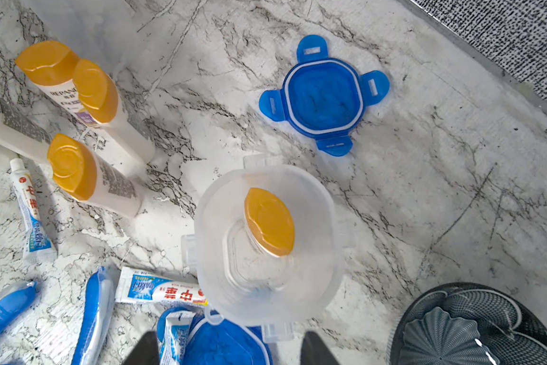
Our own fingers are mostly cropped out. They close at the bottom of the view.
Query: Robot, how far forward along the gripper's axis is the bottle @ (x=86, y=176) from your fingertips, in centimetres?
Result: about 12.2 cm
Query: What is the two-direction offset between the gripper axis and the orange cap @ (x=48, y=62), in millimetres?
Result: 132 mm left, 51 mm up
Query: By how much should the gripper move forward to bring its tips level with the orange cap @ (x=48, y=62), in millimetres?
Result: about 171 mm
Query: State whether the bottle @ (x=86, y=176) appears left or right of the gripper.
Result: left
